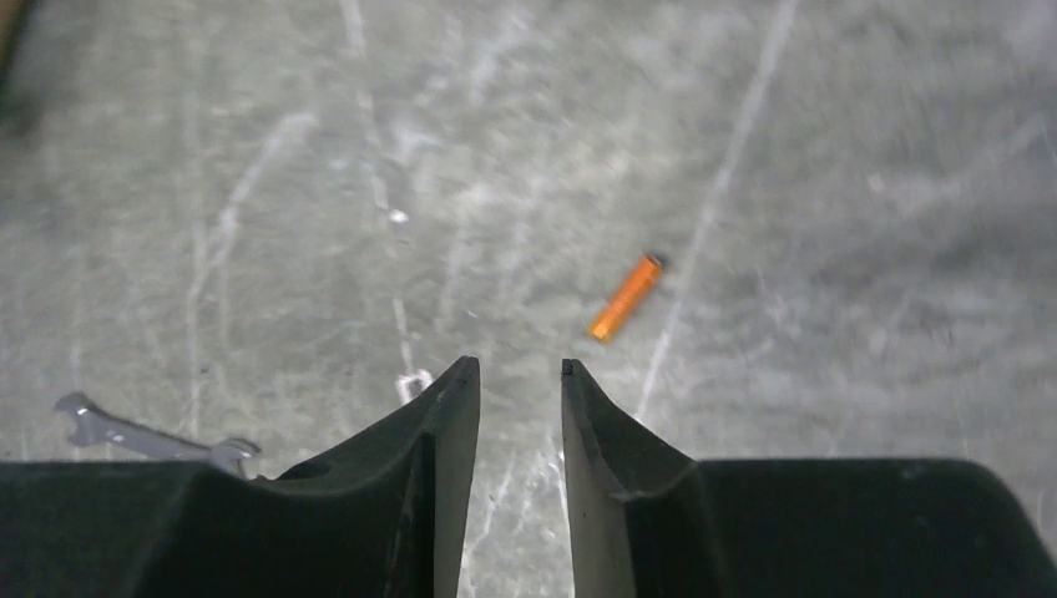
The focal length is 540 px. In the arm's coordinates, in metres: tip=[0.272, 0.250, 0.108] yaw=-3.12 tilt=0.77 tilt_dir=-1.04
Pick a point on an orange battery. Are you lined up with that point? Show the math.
Orange battery: at (640, 280)
Going straight down, the gripper lands at: (616, 300)
Error right in the image ≈ 0.009 m
Error up in the image ≈ 0.009 m
Image right, in the arm's axes = (cos(yaw), sin(yaw)) = (cos(-3.12), sin(-3.12)) = (-1.000, -0.022)
Image up, in the arm's axes = (-sin(yaw), cos(yaw)) = (0.022, -1.000)
Move = error right × image right + error up × image up = 0.009 × (-1.000, -0.022) + 0.009 × (0.022, -1.000) = (-0.009, -0.009) m
New position = tip + move = (0.272, 0.250) + (-0.009, -0.009) = (0.263, 0.241) m
Distance to move = √((-0.009)² + (-0.009)²) = 0.013 m
Lined up (within 0.02 m)? 0.013 < 0.02, so yes
